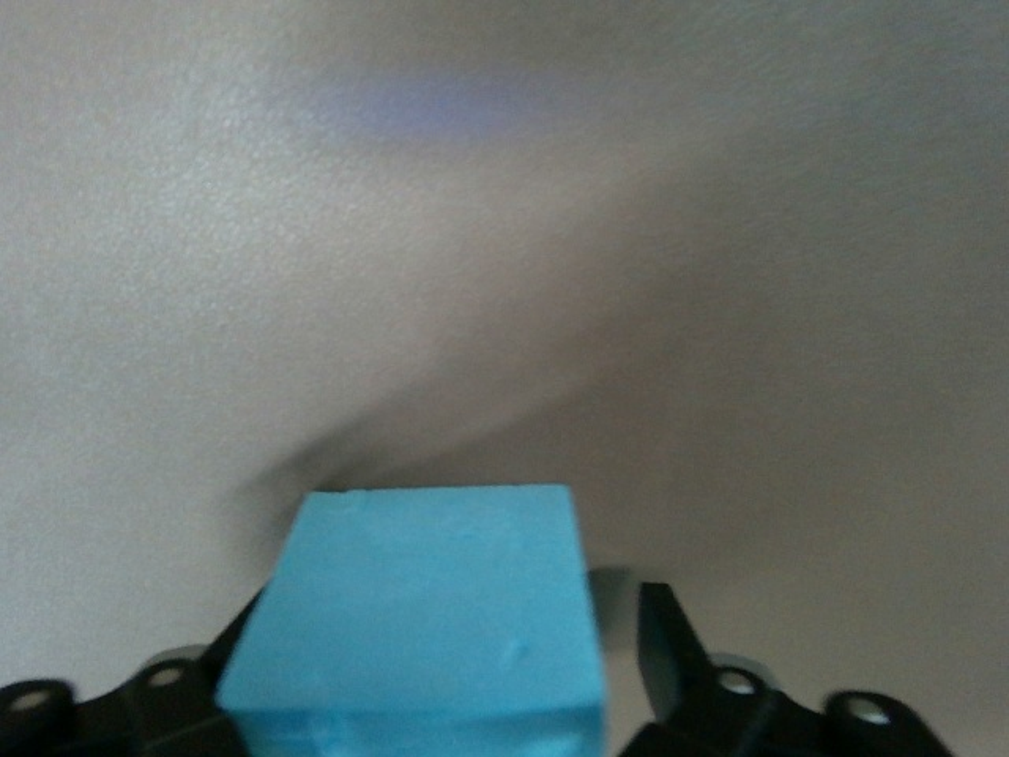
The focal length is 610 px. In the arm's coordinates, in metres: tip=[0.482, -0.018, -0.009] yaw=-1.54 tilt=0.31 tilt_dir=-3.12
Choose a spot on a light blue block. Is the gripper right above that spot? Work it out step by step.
Light blue block: at (426, 633)
Where the gripper would land: (471, 616)
Error right in the image ≈ -0.003 m
Error up in the image ≈ 0.040 m (measured in the arm's xy plane; from this camera angle, the point appears below the landing spot)
Image right, in the arm's axes = (cos(yaw), sin(yaw)) = (cos(-1.54), sin(-1.54)) = (0.031, -1.000)
Image up, in the arm's axes = (-sin(yaw), cos(yaw)) = (1.000, 0.031)
Move = error right * image right + error up * image up = -0.003 * (0.031, -1.000) + 0.040 * (1.000, 0.031) = (0.040, 0.004) m
Target = tip + move = (0.482, -0.018) + (0.040, 0.004) = (0.522, -0.014) m
Distance to move = sqrt(0.040^2 + 0.004^2) = 0.040 m
Lined up (within 0.02 m)? 0.040 >= 0.02, so no
